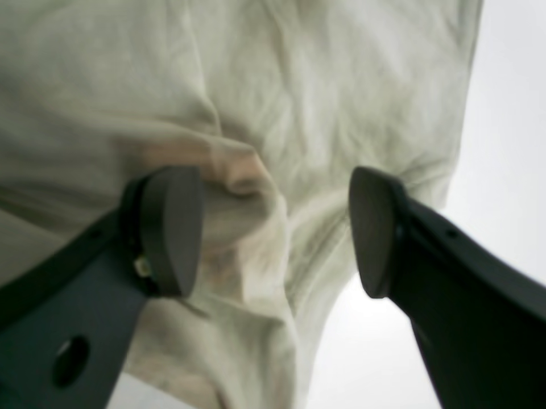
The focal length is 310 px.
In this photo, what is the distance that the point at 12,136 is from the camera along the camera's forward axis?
140 millimetres

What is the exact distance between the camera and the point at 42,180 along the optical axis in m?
0.145

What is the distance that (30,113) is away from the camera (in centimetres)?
14.1

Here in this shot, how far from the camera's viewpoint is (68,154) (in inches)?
5.73

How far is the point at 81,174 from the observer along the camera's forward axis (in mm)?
148

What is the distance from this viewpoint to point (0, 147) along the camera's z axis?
140 millimetres

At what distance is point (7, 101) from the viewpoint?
0.141m
